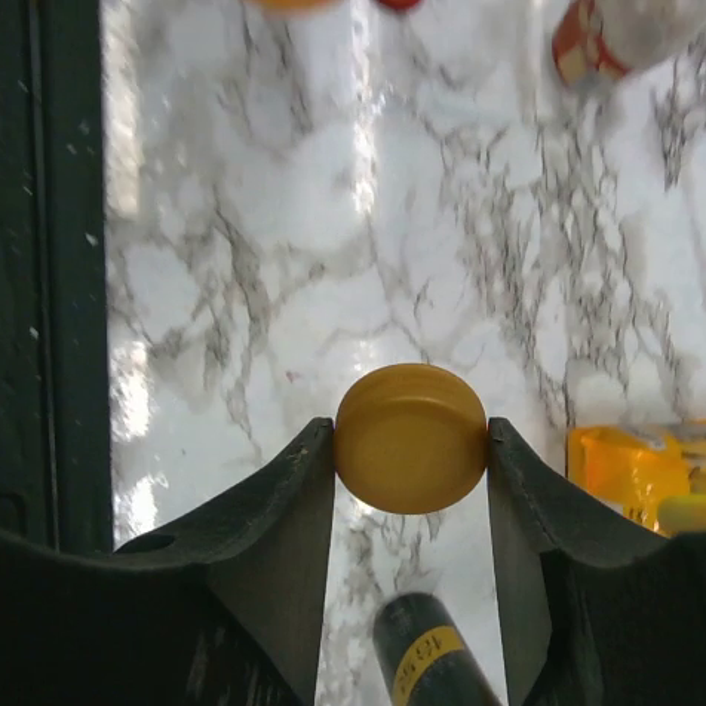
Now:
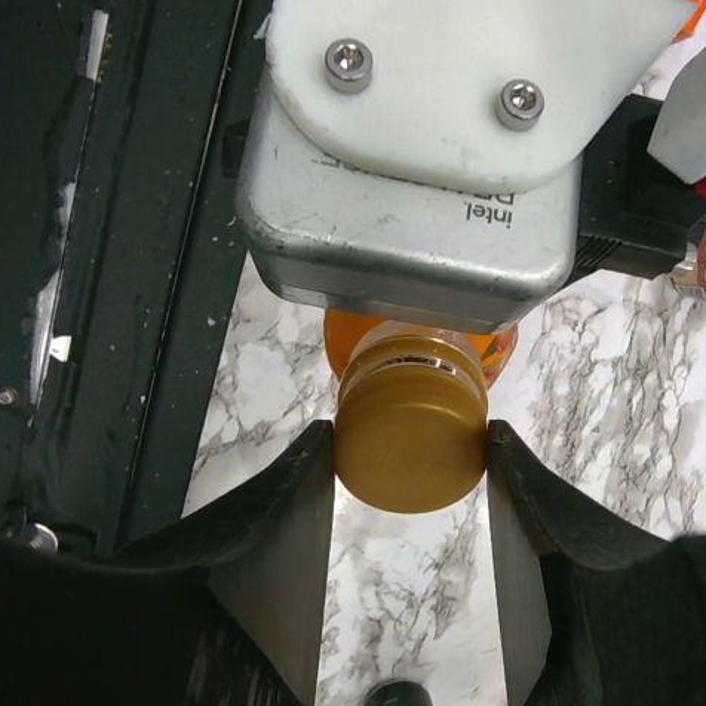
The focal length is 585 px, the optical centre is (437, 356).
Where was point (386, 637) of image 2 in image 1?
[376, 548]
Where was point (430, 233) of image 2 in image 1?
out of view
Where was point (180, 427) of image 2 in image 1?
[85, 358]
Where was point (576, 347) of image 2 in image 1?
[486, 180]
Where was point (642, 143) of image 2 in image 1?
moved
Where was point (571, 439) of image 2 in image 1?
[513, 281]
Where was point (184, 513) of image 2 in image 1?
[114, 452]
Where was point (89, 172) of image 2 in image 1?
out of view
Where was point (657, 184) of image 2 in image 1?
moved
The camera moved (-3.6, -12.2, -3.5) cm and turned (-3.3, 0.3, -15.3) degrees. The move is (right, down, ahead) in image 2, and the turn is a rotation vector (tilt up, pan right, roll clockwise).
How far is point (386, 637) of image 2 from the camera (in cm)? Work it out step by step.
In image 1: (376, 548)
Lens distortion: small
Without the rotation = (376, 548) rotated by (3.3, -0.3, 15.3) degrees = (331, 489)
Parallax in y = 489 − 637 = -148 px
Pixels from centre = 489 − 356 = 133 px
Depth = (focal length × move down − pixels from centre × move ahead) ÷ parallax = (585 × (-12.2) − 133 × (-3.5)) ÷ (-148) = (-7137 − (-465.5)) ÷ (-148) = -6671.5 ÷ (-148) = 45.1 cm
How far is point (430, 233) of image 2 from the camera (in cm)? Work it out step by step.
In image 1: out of view, so can't triangulate
Depth by eye ≈ 6.7 cm
